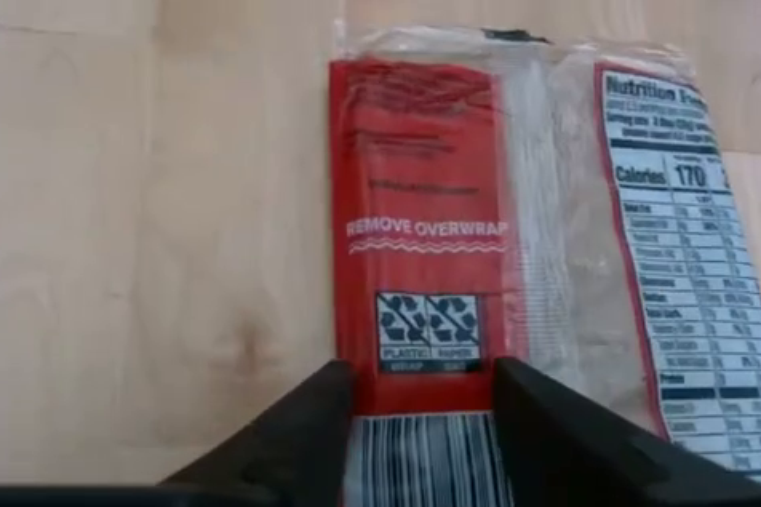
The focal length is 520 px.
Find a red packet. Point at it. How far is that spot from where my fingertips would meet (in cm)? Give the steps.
Where the fingertips would meet: at (419, 378), depth: about 10.9 cm
Red packet: at (427, 282), depth: about 10.7 cm
Forward = object depth - fingertip depth = 10.7 - 10.9 = -0.2 cm
Right of the fingertips: about 0.2 cm
Down from the fingertips: about -2.0 cm
Distance = sqrt(forward^2 + right^2 + down^2) = sqrt((-0.2)^2 + 0.2^2 + (-2.0)^2) = 2.0 cm
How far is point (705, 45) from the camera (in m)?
0.151
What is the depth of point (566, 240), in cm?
11.9
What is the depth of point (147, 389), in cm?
10.2
